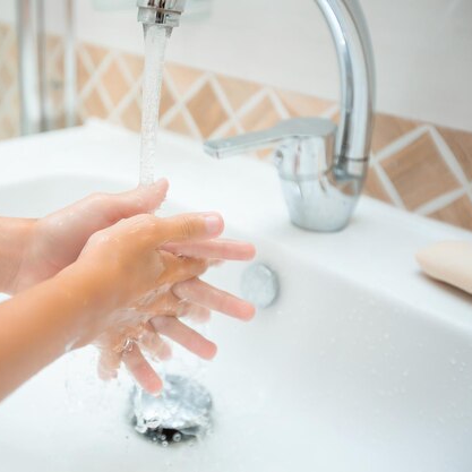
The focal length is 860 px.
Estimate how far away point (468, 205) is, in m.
0.686
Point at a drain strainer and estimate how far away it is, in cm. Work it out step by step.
Location: (172, 411)
Opposite edges: (134, 420), (212, 402)
Size in the image = √((212 - 134)² + (420 - 402)²) = 80 px
Real size ≈ 6.3 cm
Depth = focal length · real size / size in the image = 860 · 6.3 / 80 = 67.7 cm
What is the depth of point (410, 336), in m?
0.622
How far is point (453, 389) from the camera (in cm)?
60.0
